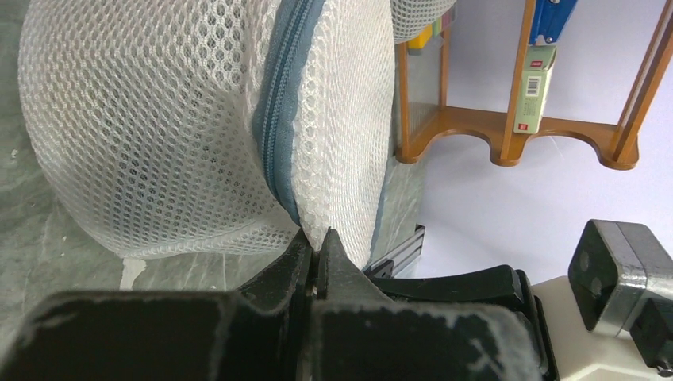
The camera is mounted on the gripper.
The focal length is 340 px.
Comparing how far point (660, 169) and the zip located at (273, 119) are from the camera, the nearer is the zip located at (273, 119).
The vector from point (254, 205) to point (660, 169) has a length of 72 centimetres.
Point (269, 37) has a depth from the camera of 11 centimetres.
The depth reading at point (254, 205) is 14 centimetres.
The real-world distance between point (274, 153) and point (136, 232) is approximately 8 centimetres.
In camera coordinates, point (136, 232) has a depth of 15 centimetres.
